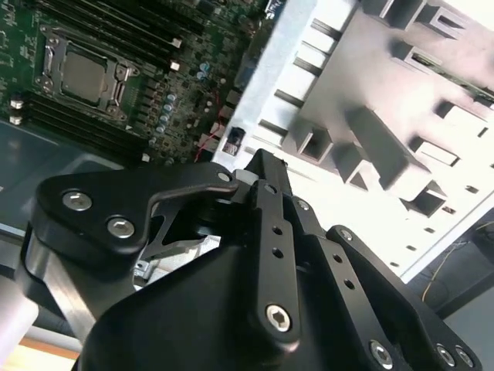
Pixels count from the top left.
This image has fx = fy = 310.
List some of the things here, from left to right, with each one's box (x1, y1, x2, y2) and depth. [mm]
1. green motherboard: [0, 0, 274, 165], 325 mm
2. metal server chassis: [16, 151, 482, 371], 72 mm

